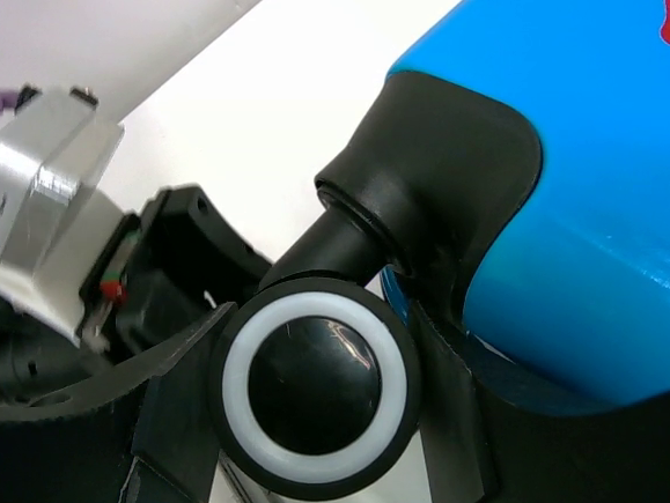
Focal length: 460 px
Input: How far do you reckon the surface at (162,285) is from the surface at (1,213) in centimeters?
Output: I'd say 6 centimetres.
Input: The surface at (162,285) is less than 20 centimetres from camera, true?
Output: Yep.
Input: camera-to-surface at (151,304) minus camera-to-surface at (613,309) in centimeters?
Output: Roughly 7 centimetres farther from the camera.
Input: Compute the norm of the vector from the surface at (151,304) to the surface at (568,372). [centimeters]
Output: approx 13 centimetres
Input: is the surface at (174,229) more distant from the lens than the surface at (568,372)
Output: Yep.
